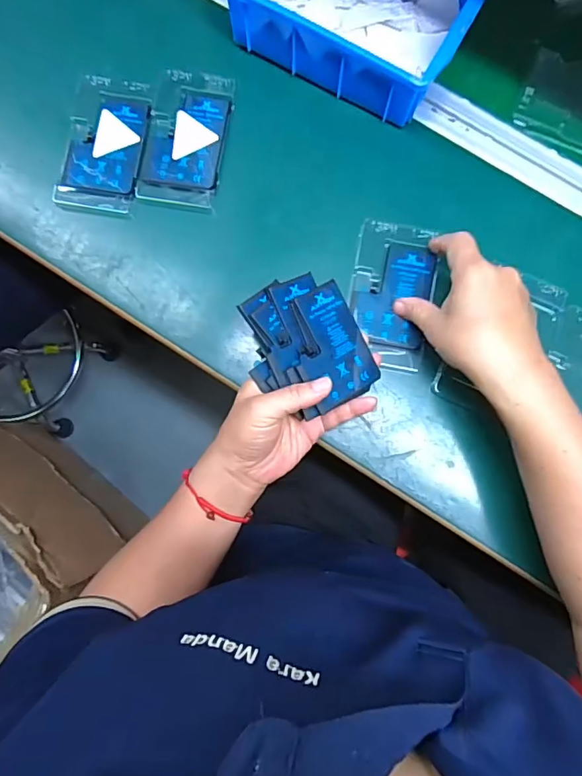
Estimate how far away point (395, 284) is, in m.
0.418
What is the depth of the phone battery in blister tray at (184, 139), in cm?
44.4
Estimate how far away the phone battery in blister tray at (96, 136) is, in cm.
44.2
